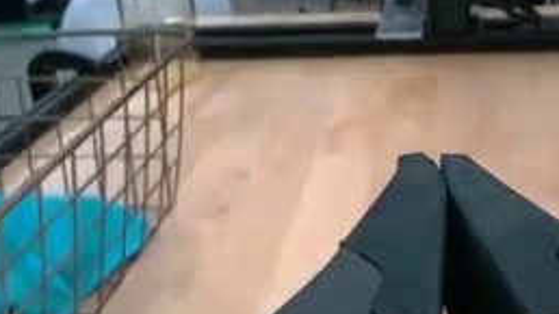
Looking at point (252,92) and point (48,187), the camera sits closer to point (48,187).
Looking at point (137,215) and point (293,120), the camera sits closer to point (137,215).
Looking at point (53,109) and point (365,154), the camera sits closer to point (365,154).
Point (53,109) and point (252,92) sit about 0.181 meters from each other.
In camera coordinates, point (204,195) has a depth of 0.523 meters.
